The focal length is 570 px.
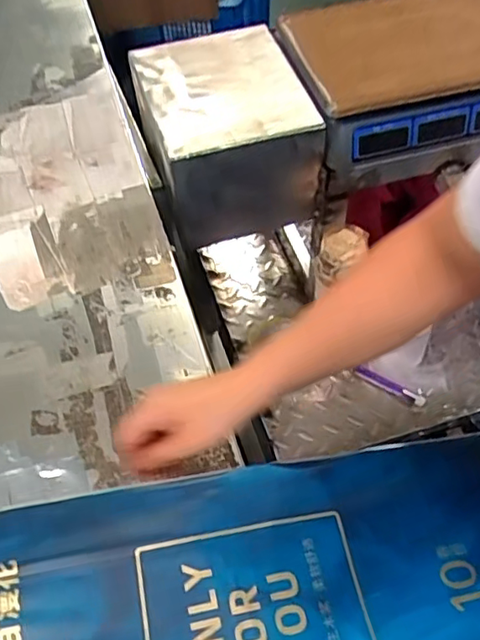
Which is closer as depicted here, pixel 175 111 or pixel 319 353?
pixel 319 353

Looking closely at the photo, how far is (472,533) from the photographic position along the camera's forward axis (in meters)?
0.41

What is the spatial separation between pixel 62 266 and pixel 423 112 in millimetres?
497

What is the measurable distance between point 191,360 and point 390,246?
0.26 meters

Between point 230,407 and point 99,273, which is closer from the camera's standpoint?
point 230,407

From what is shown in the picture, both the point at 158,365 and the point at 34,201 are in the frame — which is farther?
the point at 34,201

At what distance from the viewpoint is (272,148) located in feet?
2.49

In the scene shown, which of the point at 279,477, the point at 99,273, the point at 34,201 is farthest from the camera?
the point at 34,201

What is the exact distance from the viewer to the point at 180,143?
73.1 cm

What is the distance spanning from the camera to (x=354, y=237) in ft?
2.67

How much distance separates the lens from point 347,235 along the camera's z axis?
0.82m

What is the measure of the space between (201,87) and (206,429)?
518 millimetres

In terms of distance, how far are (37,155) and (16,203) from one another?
0.304 feet

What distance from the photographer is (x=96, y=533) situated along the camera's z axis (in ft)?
1.28

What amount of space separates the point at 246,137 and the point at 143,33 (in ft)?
3.37

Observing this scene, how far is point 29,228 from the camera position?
74.2cm

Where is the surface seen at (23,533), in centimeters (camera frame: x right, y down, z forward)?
(-15.3, 15.2, 38.9)

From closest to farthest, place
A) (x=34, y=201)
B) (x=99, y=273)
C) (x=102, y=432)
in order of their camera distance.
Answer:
(x=102, y=432) < (x=99, y=273) < (x=34, y=201)

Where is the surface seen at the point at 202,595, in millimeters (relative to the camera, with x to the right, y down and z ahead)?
(-26, 188, 363)

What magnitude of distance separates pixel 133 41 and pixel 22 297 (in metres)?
1.10

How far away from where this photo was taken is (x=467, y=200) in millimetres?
393

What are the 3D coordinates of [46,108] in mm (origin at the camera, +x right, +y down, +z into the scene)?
(-275, -292, 892)

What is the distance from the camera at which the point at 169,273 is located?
701 mm
